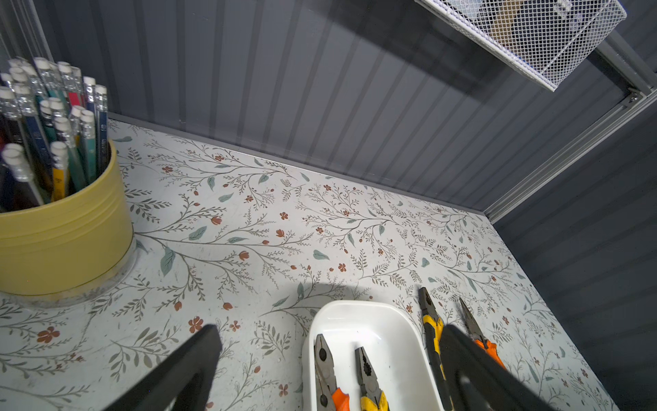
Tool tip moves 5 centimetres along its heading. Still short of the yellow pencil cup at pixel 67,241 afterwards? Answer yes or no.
yes
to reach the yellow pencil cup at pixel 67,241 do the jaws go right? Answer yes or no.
no
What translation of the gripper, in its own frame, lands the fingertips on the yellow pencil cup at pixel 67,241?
21.1 centimetres to the left, 2.1 centimetres down, 9.1 centimetres forward
